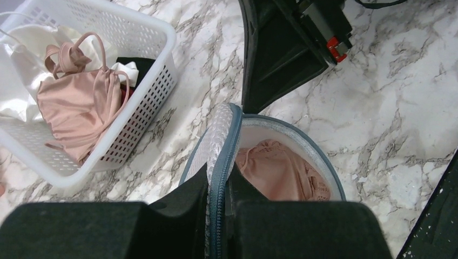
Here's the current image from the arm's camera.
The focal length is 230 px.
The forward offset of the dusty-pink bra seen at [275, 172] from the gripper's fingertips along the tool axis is 29 mm.
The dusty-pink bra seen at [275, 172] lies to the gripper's right.
